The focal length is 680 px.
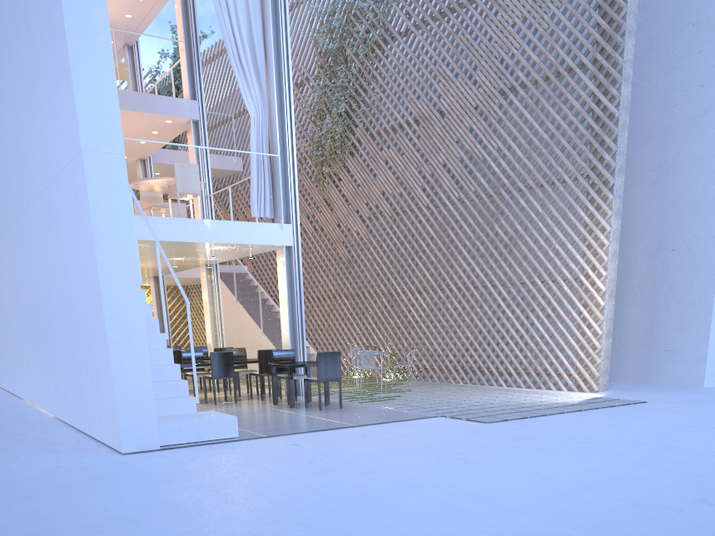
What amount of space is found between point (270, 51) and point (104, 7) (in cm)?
268

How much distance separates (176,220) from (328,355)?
62.6 inches

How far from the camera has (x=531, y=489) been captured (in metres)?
2.45

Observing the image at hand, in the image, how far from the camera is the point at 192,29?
26.0 feet

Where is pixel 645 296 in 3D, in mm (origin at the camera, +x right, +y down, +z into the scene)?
(2639, 249, 6605)

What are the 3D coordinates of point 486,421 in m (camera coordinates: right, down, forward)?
(0.80, 0.89, 4.20)

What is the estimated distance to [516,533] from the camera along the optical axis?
1909 millimetres

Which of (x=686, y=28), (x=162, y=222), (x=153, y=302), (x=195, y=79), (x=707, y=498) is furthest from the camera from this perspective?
(x=153, y=302)

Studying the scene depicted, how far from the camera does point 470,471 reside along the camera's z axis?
2807mm

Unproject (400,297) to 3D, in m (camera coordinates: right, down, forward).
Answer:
(0.59, 0.39, 9.86)

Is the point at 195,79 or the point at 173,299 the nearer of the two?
the point at 195,79

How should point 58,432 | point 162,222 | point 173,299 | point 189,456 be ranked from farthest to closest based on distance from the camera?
point 173,299
point 162,222
point 58,432
point 189,456

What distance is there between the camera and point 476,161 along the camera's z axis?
6945mm

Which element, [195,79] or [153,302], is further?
[153,302]

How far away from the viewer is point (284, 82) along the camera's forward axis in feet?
20.6

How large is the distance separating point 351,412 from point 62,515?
2.76m

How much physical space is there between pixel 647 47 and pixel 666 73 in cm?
32

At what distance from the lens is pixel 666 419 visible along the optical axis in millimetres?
4129

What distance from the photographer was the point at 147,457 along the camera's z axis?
132 inches

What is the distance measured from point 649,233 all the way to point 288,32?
3444mm

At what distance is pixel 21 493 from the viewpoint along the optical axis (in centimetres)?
265

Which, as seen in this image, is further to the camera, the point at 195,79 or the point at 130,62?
the point at 130,62

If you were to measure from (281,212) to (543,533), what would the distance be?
14.9 feet
